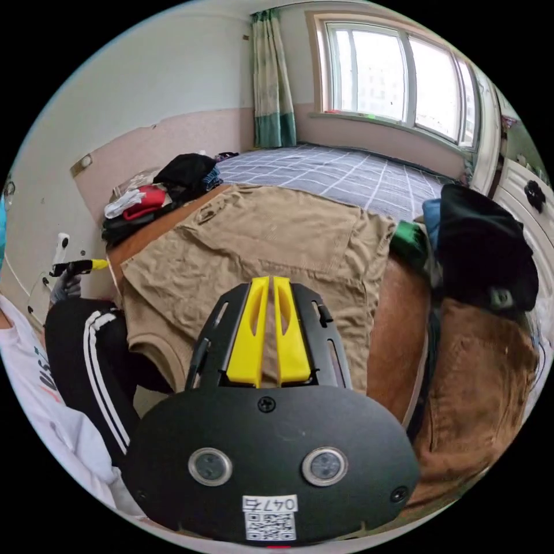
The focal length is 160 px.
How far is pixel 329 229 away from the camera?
51.9 centimetres

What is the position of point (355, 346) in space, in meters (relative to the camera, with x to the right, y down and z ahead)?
(0.146, 0.121, 0.276)

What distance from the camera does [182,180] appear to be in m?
0.708

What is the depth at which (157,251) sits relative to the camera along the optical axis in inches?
18.96

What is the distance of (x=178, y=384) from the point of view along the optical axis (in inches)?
9.75

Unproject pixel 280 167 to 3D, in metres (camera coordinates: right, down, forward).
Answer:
(0.012, -0.903, 1.097)

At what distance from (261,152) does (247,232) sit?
6.251ft

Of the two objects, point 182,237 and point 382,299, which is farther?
point 182,237

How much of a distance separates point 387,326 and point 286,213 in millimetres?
525

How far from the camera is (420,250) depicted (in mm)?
370

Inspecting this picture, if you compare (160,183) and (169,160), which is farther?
(169,160)

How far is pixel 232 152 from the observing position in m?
1.789

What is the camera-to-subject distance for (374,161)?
1.278m

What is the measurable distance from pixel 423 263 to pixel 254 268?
1.621 ft

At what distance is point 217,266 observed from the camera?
16.80 inches

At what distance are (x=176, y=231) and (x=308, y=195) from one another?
599mm

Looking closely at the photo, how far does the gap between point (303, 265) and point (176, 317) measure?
34.1 cm

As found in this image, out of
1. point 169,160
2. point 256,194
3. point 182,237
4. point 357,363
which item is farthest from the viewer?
point 169,160

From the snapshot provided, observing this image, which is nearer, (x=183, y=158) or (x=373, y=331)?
(x=373, y=331)

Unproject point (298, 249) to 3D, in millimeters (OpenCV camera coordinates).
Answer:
(57, -96, 466)

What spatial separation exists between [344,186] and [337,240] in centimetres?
58.5

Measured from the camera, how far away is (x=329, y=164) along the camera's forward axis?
1.134 meters

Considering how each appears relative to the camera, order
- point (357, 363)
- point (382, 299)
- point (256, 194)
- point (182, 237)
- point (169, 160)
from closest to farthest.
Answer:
point (357, 363) → point (382, 299) → point (182, 237) → point (256, 194) → point (169, 160)
